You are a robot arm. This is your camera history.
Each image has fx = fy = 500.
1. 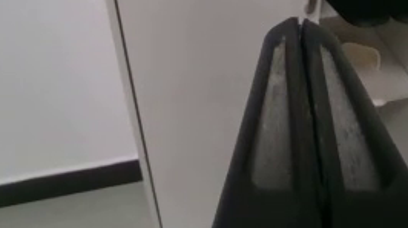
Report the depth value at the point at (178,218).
91.4 cm
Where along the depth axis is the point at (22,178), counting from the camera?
121.9 cm
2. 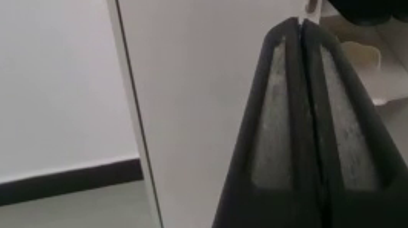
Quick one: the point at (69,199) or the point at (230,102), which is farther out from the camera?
the point at (69,199)
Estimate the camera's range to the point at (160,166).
79.9 cm
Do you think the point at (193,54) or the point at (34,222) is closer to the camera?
the point at (193,54)
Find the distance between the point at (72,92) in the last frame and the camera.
107.2 cm
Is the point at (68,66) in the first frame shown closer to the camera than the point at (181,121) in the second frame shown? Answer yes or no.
no
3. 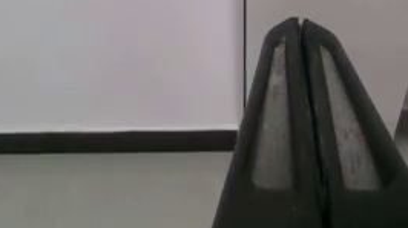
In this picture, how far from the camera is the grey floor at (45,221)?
125.5 cm
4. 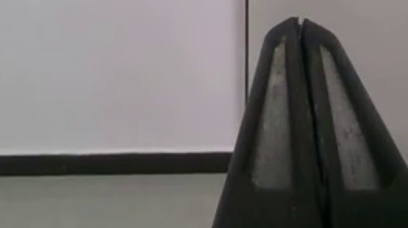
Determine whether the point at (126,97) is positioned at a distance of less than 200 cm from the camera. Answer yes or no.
yes
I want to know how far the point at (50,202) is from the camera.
126.9 cm
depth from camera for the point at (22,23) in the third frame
108.2 cm
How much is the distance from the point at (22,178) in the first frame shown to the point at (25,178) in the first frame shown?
0.6 cm
